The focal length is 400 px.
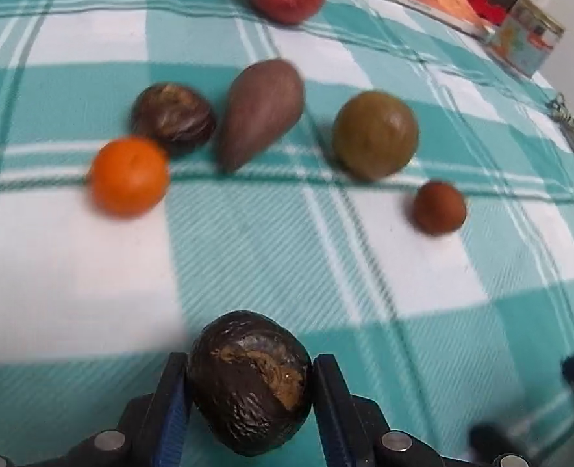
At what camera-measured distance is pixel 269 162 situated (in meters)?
0.21

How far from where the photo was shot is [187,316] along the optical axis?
14.4 cm

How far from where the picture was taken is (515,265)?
0.787 ft

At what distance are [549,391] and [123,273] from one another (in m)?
0.24

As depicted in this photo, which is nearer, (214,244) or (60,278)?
(60,278)

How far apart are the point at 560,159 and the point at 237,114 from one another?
422mm

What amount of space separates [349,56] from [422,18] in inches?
10.85

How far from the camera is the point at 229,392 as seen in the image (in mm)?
98

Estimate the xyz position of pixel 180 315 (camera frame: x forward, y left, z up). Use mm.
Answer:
(143, 40, -30)

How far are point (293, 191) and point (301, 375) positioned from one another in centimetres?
10.9

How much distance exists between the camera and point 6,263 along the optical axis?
0.13 metres

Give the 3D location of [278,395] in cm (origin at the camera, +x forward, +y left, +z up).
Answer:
(10.2, 0.2, -4.3)

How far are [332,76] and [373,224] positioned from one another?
0.450ft

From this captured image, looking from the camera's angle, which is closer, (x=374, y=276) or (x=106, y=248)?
(x=106, y=248)

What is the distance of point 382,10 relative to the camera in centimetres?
44.4

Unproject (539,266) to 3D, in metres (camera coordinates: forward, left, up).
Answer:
(0.253, -0.188, -0.021)

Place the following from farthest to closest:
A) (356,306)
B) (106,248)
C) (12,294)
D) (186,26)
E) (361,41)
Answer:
(361,41), (186,26), (356,306), (106,248), (12,294)

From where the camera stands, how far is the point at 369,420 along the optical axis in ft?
0.28

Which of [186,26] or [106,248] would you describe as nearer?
[106,248]

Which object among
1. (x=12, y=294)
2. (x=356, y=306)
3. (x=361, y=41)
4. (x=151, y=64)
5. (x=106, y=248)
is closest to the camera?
(x=12, y=294)

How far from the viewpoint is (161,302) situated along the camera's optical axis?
0.14 m

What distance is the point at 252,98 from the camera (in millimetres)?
185
